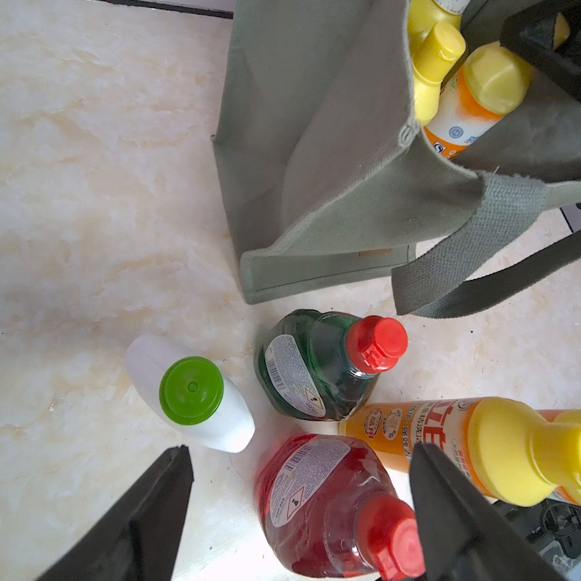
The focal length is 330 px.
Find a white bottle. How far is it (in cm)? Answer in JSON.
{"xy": [182, 385], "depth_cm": 14.3}
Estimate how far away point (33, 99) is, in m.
0.36
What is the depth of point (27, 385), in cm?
27.9
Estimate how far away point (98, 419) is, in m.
0.29
